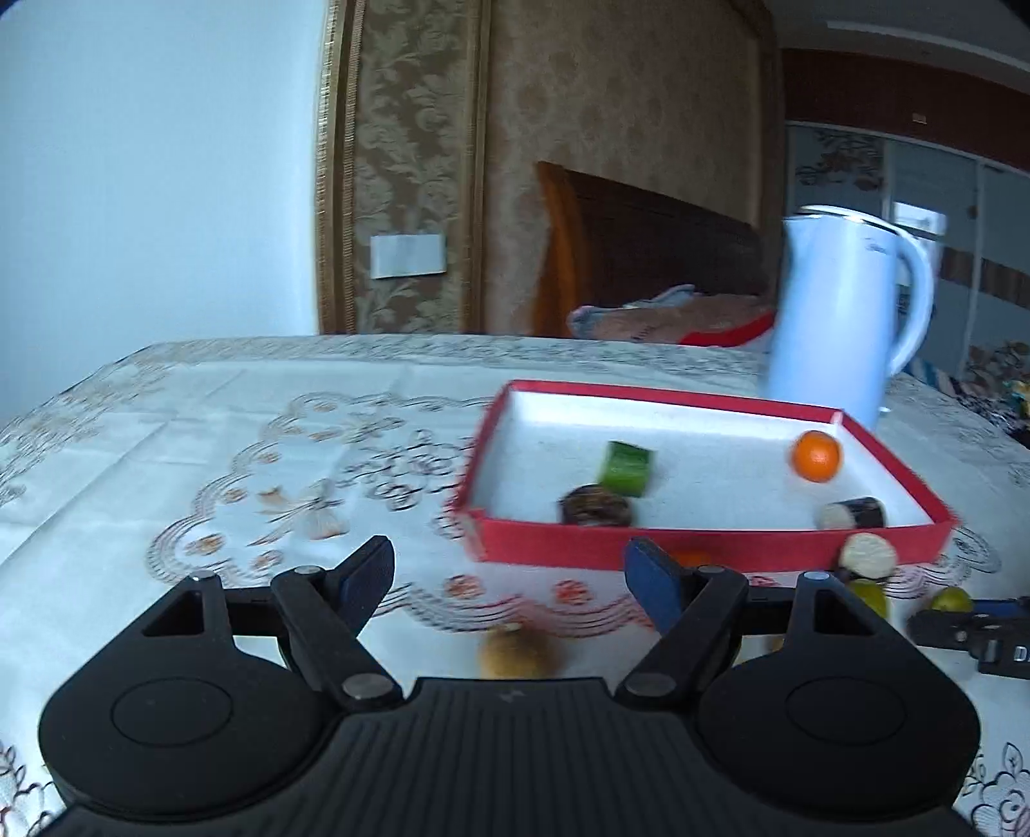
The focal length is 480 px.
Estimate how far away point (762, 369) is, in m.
0.607
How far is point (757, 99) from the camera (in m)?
2.079
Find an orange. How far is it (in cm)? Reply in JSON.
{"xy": [817, 451], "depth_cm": 30.9}
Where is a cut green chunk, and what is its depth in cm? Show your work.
Position in the image: (627, 466)
Edges: (605, 463), (649, 476)
Apparent size = sqrt((649 - 605)^2 + (476 - 463)^2) = 46 px
Actual size: about 2.9 cm
Distance = focal length * actual size / apparent size = 480 * 2.9 / 46 = 30.3 cm
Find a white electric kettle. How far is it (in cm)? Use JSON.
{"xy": [838, 353], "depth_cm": 40.3}
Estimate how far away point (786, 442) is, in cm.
37.8
